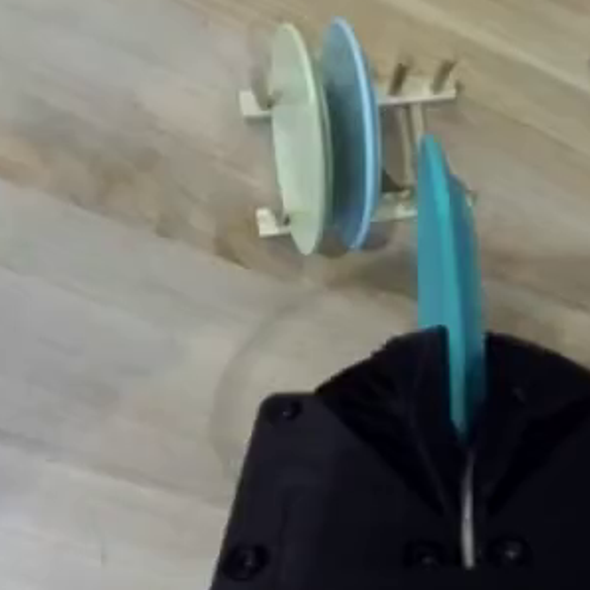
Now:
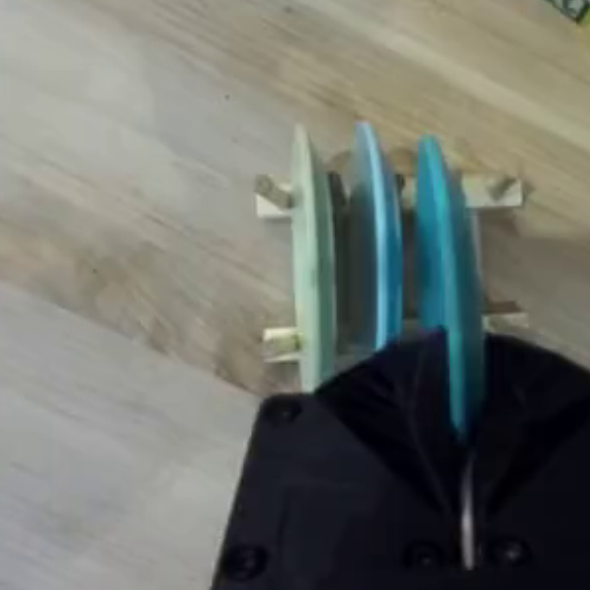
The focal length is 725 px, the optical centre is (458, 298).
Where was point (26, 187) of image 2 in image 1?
[37, 105]
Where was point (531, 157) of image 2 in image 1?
[459, 62]
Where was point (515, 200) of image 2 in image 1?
[450, 94]
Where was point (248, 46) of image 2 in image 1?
out of view
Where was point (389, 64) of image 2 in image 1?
out of view
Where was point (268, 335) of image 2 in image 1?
[260, 214]
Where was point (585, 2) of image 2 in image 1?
out of view
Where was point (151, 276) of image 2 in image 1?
[153, 175]
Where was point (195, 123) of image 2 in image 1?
[179, 46]
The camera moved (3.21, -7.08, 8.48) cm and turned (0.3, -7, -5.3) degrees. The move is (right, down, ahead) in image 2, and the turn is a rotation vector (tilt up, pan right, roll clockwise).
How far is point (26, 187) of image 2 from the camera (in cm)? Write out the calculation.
Same point in image 1: (37, 105)
Lens distortion: small
Without the rotation = (37, 105) rotated by (-0.3, 7, 5.3) degrees = (166, 88)
Shift in x = 166 - 26 = 140 px
Pixels from centre = 166 - 458 = -292 px
Depth = (focal length × move right - pixels from centre × move ahead) / shift = (725 × 3.21 - (-292) × 8.48) / 140 = (2327.25 - (-2476.16)) / 140 = 4803.41 / 140 = 34.3 cm
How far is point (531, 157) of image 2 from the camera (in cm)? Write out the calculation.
Same point in image 1: (459, 62)
Lens distortion: small
Without the rotation = (459, 62) rotated by (-0.3, 7, 5.3) degrees = (570, 69)
Shift in y = 69 - 157 = -88 px
Pixels from centre = 69 - 298 = -229 px
Depth = (focal length × move down - pixels from centre × move ahead) / shift = (725 × (-7.08) - (-229) × 8.48) / (-88) = (-5133 - (-1941.92)) / (-88) = -3191.08 / (-88) = 36.3 cm
